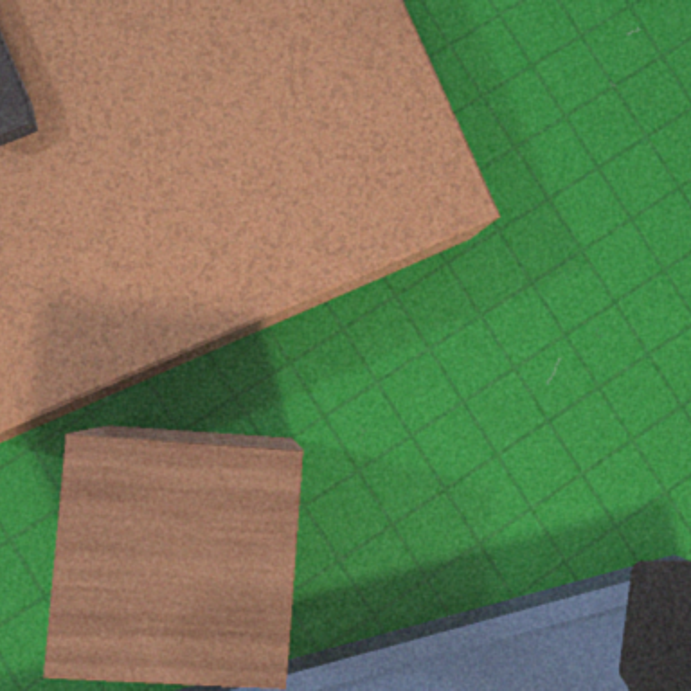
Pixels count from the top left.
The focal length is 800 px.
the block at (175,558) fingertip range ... 2.1in.
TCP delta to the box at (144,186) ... 0.9in left; 2.0in up; 3.4in forward.
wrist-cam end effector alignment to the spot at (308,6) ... 0.5in right; 3.5in up.
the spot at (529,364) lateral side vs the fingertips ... Right.
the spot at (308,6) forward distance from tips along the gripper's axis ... 4.0in.
